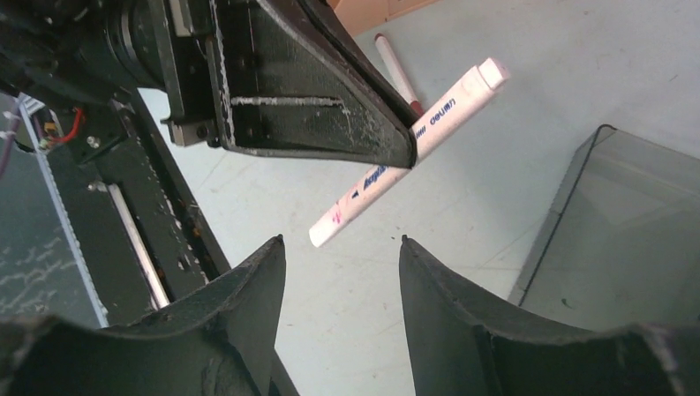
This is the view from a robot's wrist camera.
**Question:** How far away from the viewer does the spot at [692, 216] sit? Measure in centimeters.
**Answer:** 33.4 centimeters or so.

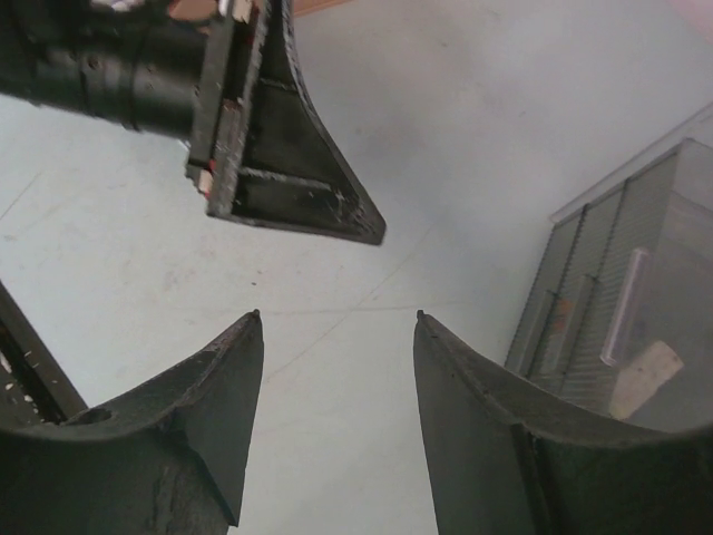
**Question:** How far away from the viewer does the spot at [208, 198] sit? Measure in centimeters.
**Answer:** 20.6 centimeters or so.

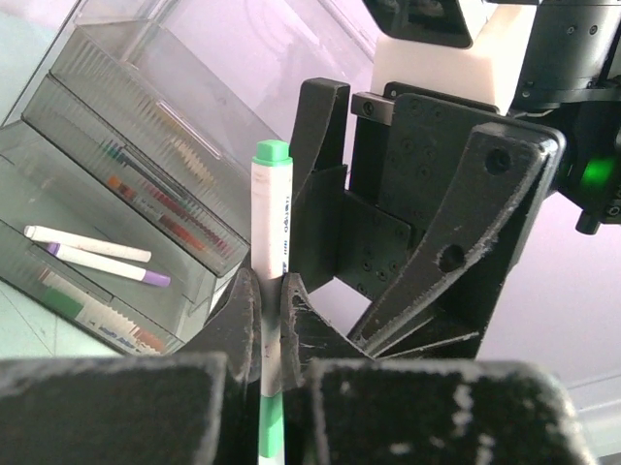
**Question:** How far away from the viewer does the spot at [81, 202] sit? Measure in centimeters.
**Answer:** 40.7 centimeters or so.

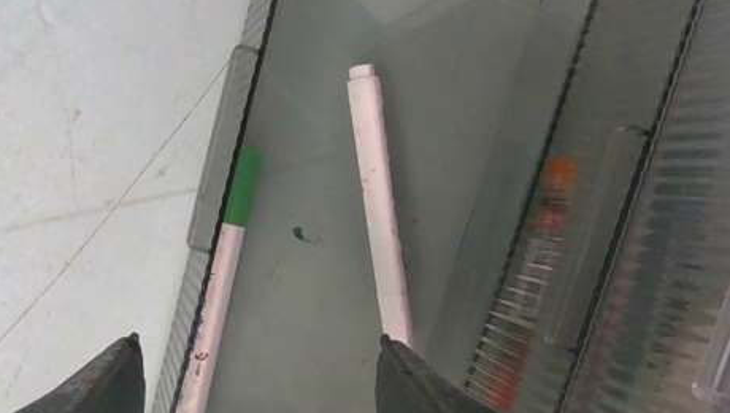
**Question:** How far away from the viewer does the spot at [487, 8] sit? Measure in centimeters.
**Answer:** 31.4 centimeters or so.

